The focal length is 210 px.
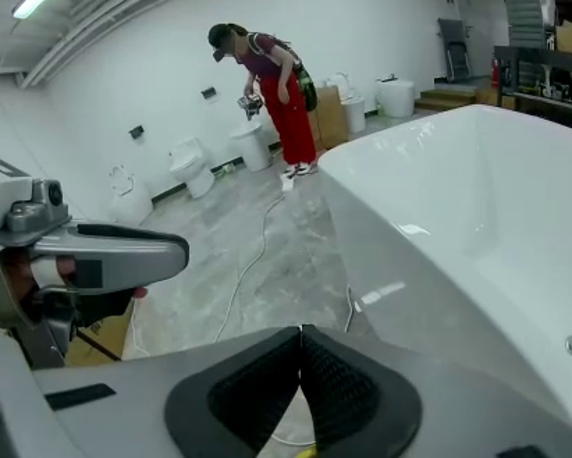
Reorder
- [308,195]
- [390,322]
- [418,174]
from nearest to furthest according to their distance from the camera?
[390,322] → [418,174] → [308,195]

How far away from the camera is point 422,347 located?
0.31 metres

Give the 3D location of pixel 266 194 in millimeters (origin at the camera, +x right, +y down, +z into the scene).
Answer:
(-170, -300, 1803)

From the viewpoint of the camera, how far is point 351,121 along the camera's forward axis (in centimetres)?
231.6

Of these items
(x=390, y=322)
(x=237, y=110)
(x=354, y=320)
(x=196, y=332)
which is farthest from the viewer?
(x=237, y=110)

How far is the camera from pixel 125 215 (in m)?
2.38

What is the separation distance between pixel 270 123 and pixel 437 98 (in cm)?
246.9

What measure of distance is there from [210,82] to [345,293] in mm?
2790

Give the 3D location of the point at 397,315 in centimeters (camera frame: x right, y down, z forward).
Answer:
(22.8, 18.1, 38.5)

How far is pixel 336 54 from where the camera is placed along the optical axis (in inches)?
88.57

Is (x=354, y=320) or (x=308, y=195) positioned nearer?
(x=354, y=320)

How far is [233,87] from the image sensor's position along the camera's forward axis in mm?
2326

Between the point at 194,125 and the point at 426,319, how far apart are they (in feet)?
9.93

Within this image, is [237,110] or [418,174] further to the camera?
[237,110]

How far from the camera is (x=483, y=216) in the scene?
58.1 cm

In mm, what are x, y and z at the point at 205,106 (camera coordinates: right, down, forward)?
(-1052, -1553, 2392)

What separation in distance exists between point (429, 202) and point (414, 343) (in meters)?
0.42

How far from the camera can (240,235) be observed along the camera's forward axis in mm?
1426

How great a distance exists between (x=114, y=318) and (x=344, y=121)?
263.4 centimetres

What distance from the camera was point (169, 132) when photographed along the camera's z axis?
2.47 meters

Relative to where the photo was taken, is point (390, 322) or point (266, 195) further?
point (266, 195)

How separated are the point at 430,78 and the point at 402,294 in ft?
13.18

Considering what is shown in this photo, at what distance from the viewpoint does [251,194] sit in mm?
1912
